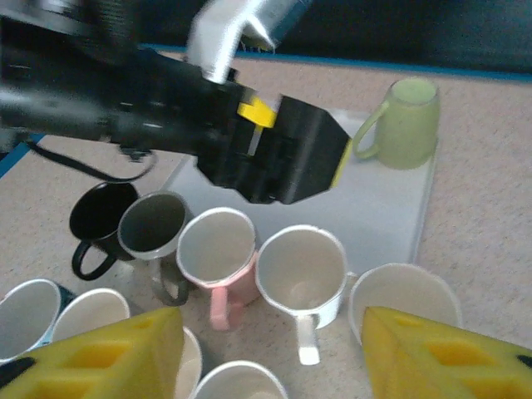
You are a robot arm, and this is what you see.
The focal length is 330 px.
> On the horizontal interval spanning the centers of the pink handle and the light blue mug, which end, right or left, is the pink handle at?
right
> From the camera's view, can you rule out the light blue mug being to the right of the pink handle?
yes
